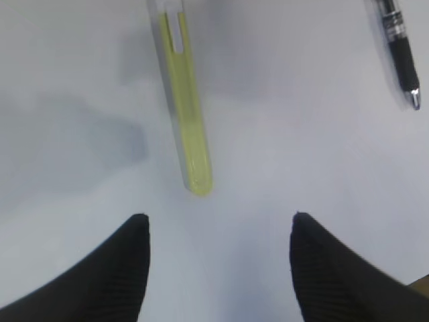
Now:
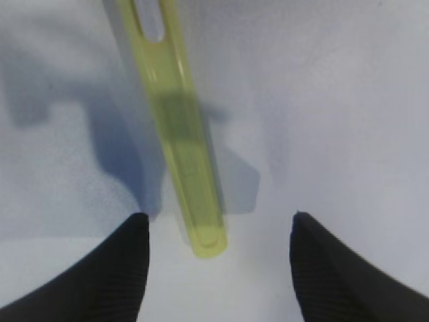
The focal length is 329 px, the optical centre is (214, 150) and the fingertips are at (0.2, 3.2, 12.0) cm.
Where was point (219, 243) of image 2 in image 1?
[207, 182]
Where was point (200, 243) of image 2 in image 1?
[194, 179]
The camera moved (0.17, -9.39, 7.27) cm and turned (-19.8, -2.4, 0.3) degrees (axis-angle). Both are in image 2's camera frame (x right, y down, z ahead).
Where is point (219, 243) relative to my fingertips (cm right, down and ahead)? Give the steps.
Same point in image 1: (207, 182)
Lens distortion: small
Corrected for the turn = (207, 182) rotated by (19.8, 2.4, -0.3) degrees = (221, 66)
Disparity in y = 66 − 243 = -177 px
Pixels from centre = 66 − 150 = -84 px
Depth = (focal length × move down − pixels from centre × move ahead) / disparity = (329 × (-9.39) − (-84) × 7.27) / (-177) = (-3089.31 − (-610.68)) / (-177) = -2478.63 / (-177) = 14.0 cm
Right of the camera = (x − centre x) × depth / focal length = (219 − 214) × 14.0 / 329 = 0.2 cm
Down from the camera = (y − centre y) × depth / focal length = (243 − 150) × 14.0 / 329 = 4.0 cm
Offset = (right, down, depth) − fingertips = (0.2, 4.0, 14.0) − (0.2, 3.2, 12.0) = (0.0, 0.8, 2.0) cm
Between the fingers? no
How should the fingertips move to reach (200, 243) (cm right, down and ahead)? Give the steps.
Same point in image 1: (194, 179)
Lens distortion: small
Corrected for the turn = (194, 179) rotated by (19.8, 2.4, -0.3) degrees = (207, 63)
Disparity in y = 63 − 243 = -180 px
Pixels from centre = 63 − 150 = -87 px
Depth = (focal length × move down − pixels from centre × move ahead) / disparity = (329 × (-9.39) − (-87) × 7.27) / (-180) = (-3089.31 − (-632.49)) / (-180) = -2456.82 / (-180) = 13.6 cm
Right of the camera = (x − centre x) × depth / focal length = (200 − 214) × 13.6 / 329 = -0.6 cm
Down from the camera = (y − centre y) × depth / focal length = (243 − 150) × 13.6 / 329 = 3.8 cm
Offset = (right, down, depth) − fingertips = (-0.6, 3.8, 13.6) − (0.2, 3.2, 12.0) = (-0.8, 0.6, 1.6) cm
Between the fingers? maybe
